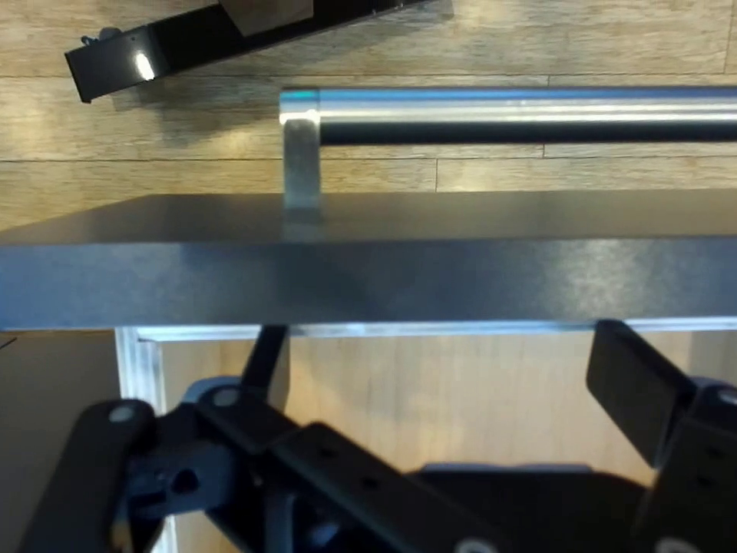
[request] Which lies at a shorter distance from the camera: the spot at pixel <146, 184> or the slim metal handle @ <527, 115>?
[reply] the slim metal handle @ <527, 115>
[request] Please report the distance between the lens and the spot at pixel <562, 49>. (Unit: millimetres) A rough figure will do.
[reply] around 955 millimetres
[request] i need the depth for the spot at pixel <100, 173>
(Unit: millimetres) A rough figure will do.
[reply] around 1004 millimetres
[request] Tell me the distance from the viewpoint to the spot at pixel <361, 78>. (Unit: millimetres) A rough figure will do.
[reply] around 965 millimetres
